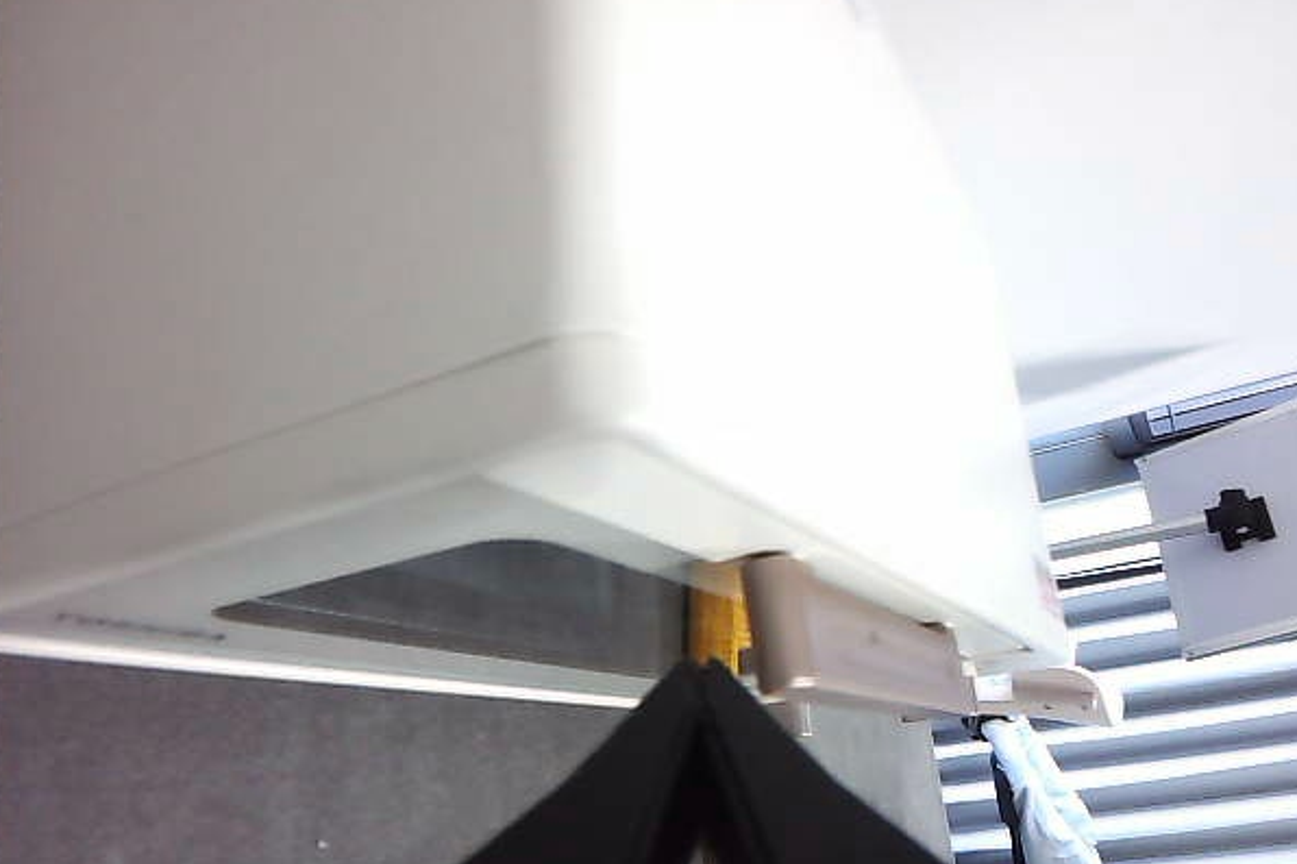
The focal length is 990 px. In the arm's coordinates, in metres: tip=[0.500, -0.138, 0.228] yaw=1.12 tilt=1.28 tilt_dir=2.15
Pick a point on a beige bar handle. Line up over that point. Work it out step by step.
Beige bar handle: pixel (858, 653)
Going straight down, the gripper lands at: (678, 736)
Offset right in the picture: about 0.087 m
Offset up in the picture: about 0.048 m
Picture right, in the arm's axes = (cos(yaw), sin(yaw)) = (cos(1.12), sin(1.12)) = (0.436, 0.900)
Picture up, in the arm's axes = (-sin(yaw), cos(yaw)) = (-0.900, 0.436)
Move = offset right * picture right + offset up * picture up = 0.087 * (0.436, 0.900) + 0.048 * (-0.900, 0.436) = (-0.005, 0.099) m
Target = tip + move = (0.500, -0.138) + (-0.005, 0.099) = (0.495, -0.039) m
Distance to move = sqrt((-0.005)^2 + 0.099^2) = 0.099 m
Already lined up (within 0.02 m)? 0.099 >= 0.02, so no
